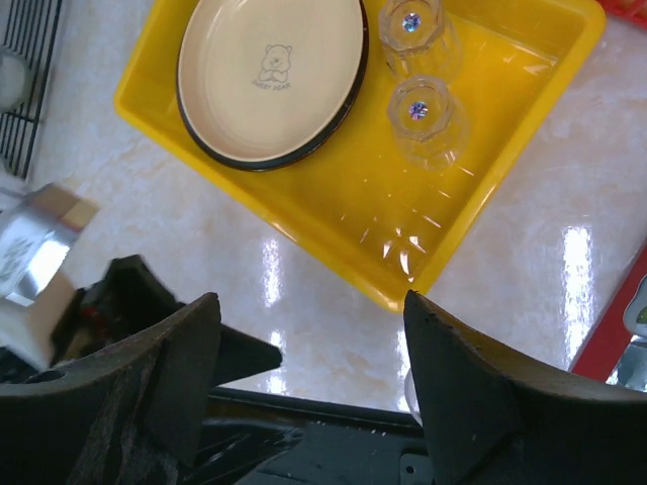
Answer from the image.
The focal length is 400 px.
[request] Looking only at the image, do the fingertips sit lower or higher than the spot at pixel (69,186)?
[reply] lower
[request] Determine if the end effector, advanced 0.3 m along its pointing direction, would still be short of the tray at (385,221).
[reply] no
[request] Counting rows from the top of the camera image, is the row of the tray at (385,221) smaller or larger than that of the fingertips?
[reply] smaller
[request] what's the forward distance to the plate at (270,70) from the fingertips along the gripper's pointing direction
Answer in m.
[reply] 0.302 m
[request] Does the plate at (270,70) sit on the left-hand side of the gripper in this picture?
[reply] yes
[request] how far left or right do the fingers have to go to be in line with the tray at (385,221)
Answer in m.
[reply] right 0.061 m
